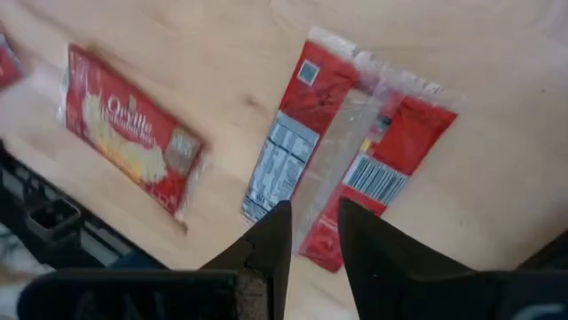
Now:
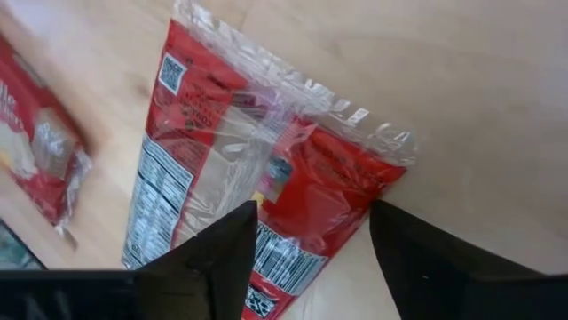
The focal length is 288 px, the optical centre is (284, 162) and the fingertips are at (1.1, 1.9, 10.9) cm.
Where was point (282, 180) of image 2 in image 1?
[385, 128]
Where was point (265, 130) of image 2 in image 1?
[374, 100]
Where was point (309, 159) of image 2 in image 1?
[402, 114]
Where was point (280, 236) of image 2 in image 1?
[382, 165]
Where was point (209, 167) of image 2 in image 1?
[333, 127]
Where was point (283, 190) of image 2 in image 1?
[385, 134]
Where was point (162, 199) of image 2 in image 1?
[291, 156]
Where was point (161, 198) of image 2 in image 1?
[290, 155]
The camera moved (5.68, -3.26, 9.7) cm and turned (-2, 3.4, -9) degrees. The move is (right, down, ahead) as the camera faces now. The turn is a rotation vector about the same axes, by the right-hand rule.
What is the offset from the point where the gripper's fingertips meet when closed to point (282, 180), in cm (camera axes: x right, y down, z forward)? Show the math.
In image 1: (385, 128)
Lens distortion: small
With the camera's turn undone = (385, 128) rotated by (2, -3.4, 9) degrees = (371, 133)
Disparity in x = 371 − 282 = 89 px
Pixels from centre = 371 − 284 = 87 px
Depth = (focal length × move right − pixels from centre × move ahead) / disparity = (288 × 5.68 − 87 × 9.7) / 89 = (1635.84 − 843.9) / 89 = 791.94 / 89 = 8.9 cm
Right of the camera = (x − centre x) × depth / focal length = (282 − 284) × 8.9 / 288 = -0.1 cm
Down from the camera = (y − centre y) × depth / focal length = (180 − 162) × 8.9 / 288 = 0.6 cm
Offset = (right, down, depth) − fingertips = (-0.1, 0.6, 8.9) − (1.1, 1.9, 10.9) = (-1.2, -1.3, -2.0) cm
If I closed now, would that point be between the fingertips? no
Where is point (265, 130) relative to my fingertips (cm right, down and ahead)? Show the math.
In image 1: (374, 100)
Lens distortion: small
With the camera's turn undone = (374, 100) rotated by (2, -3.4, 9) degrees = (365, 104)
Disparity in x = 365 − 265 = 100 px
Pixels from centre = 365 − 284 = 81 px
Depth = (focal length × move right − pixels from centre × move ahead) / disparity = (288 × 5.68 − 81 × 9.7) / 100 = (1635.84 − 785.7) / 100 = 850.14 / 100 = 8.5 cm
Right of the camera = (x − centre x) × depth / focal length = (265 − 284) × 8.5 / 288 = -0.6 cm
Down from the camera = (y − centre y) × depth / focal length = (130 − 162) × 8.5 / 288 = -0.9 cm
Offset = (right, down, depth) − fingertips = (-0.6, -0.9, 8.5) − (1.1, 1.9, 10.9) = (-1.7, -2.8, -2.4) cm
If I closed now, would that point be between the fingertips? no
